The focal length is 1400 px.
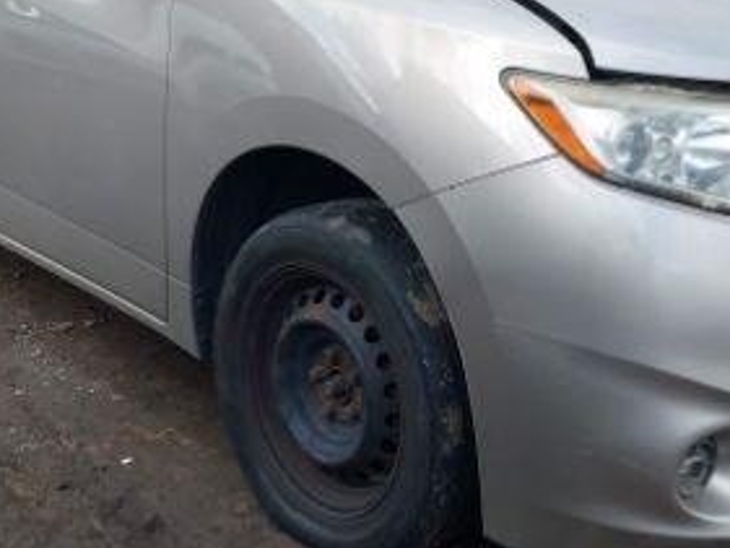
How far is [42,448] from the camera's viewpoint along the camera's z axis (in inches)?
136

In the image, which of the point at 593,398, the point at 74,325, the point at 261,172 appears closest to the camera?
the point at 593,398

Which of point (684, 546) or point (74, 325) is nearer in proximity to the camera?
point (684, 546)

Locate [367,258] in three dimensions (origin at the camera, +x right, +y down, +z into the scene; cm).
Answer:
(1, -3, 253)

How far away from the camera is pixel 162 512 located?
3.13 meters

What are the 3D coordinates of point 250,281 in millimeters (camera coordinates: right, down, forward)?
(-229, 14, 2858)

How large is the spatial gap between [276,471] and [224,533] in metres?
0.19

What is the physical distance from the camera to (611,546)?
235cm

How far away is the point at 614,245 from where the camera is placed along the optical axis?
217 centimetres

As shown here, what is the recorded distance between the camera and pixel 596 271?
2.18 metres

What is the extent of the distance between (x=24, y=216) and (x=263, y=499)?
45.7 inches

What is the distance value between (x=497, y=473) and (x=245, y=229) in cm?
89

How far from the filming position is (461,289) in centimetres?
236

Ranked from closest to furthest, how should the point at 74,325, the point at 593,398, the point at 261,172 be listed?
the point at 593,398
the point at 261,172
the point at 74,325

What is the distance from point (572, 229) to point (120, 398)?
1842 mm

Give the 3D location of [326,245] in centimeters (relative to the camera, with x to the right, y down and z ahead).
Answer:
(-7, -5, 261)

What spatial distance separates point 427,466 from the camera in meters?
2.53

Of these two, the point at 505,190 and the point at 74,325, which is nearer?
the point at 505,190

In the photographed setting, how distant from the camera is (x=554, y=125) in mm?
2235

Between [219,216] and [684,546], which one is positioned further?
[219,216]

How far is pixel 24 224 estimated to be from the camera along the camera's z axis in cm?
374

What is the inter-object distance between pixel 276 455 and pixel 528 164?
1016mm

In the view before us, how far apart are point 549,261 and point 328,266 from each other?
0.55 metres
